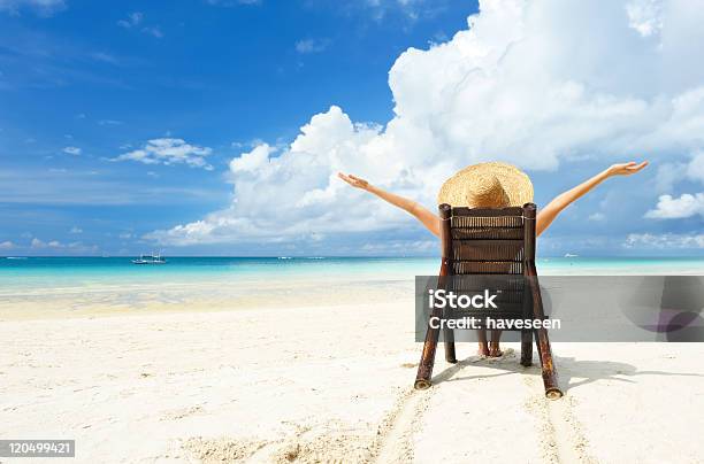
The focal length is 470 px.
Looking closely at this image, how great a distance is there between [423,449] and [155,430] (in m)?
1.94

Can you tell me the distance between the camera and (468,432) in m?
3.22

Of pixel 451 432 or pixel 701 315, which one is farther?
pixel 701 315

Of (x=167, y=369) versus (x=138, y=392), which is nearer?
(x=138, y=392)

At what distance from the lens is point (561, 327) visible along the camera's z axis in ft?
29.3

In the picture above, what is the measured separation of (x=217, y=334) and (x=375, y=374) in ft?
15.8

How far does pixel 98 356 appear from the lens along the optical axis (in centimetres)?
696

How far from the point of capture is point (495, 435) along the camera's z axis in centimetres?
315

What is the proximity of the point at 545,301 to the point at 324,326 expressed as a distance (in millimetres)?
5495

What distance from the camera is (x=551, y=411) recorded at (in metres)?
3.55

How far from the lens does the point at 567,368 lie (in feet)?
16.5

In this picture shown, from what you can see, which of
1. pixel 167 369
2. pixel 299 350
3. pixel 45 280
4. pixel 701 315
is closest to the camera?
pixel 167 369

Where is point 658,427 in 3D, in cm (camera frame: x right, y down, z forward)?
(210, 135, 323)

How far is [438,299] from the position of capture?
4.26 metres

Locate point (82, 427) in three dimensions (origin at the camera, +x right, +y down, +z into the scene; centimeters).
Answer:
(-206, 149, 358)

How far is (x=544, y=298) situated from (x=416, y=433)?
2.48 m

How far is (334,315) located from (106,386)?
704cm

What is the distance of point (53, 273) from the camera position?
40625mm

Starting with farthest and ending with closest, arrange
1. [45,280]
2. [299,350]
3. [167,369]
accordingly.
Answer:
[45,280] → [299,350] → [167,369]

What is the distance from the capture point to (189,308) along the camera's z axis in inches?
566

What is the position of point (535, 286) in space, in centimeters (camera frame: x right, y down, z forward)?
(161, 48, 414)

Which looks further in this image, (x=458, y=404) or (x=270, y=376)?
(x=270, y=376)

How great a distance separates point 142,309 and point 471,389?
12490 mm
